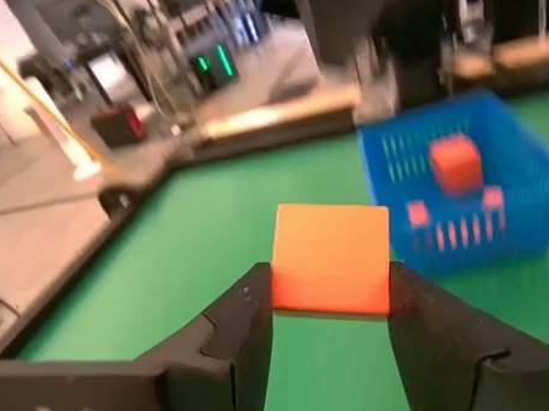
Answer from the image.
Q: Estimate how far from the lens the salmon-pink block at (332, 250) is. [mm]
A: about 115 mm
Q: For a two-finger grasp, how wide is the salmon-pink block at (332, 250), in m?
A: about 0.034 m
